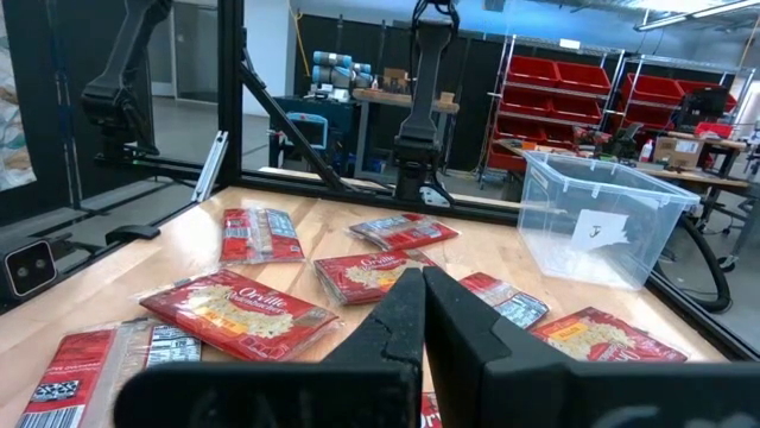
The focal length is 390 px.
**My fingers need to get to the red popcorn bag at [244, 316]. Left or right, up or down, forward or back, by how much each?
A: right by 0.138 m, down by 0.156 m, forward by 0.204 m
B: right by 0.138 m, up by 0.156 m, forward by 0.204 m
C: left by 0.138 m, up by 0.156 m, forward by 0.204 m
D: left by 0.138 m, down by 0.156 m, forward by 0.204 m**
D: left by 0.138 m, down by 0.156 m, forward by 0.204 m

